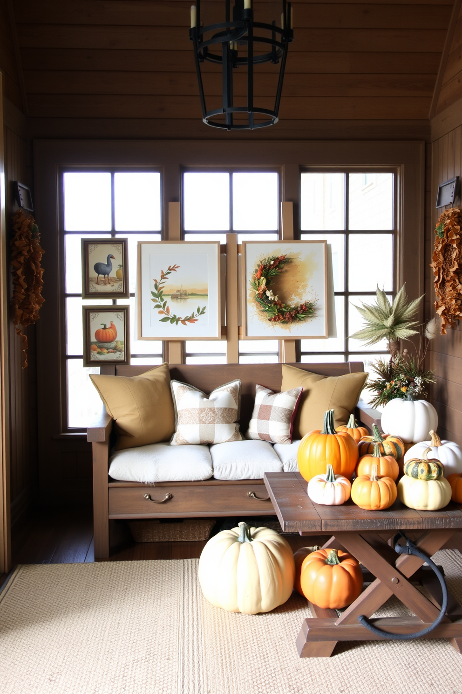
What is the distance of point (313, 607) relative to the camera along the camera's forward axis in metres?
2.32

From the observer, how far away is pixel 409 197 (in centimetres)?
389

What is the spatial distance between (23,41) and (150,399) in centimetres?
234

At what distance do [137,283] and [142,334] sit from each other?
337 millimetres

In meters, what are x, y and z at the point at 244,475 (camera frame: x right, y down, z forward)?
(0.07, 0.68, 3.03)

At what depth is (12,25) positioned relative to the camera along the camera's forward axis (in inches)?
136

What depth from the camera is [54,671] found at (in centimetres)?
206

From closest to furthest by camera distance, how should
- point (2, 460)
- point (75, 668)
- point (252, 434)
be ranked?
point (75, 668)
point (2, 460)
point (252, 434)

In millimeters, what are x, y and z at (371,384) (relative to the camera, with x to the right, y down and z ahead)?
(870, 230, 3533)

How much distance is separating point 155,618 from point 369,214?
2.89m

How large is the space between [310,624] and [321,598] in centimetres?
13

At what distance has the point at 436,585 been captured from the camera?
2521 mm

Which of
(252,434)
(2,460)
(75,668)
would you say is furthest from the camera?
(252,434)

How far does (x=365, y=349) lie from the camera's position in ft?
13.2

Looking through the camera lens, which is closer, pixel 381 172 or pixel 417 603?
pixel 417 603

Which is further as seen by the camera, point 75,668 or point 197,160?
point 197,160

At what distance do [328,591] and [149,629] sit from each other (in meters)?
0.74

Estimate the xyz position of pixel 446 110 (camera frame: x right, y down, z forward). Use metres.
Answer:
(1.37, -1.50, 3.61)

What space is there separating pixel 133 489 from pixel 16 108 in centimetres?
243

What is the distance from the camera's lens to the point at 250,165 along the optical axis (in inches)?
151

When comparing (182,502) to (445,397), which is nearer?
(182,502)

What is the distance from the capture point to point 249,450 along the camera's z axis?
3125 mm

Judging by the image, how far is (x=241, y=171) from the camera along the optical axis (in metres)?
3.92
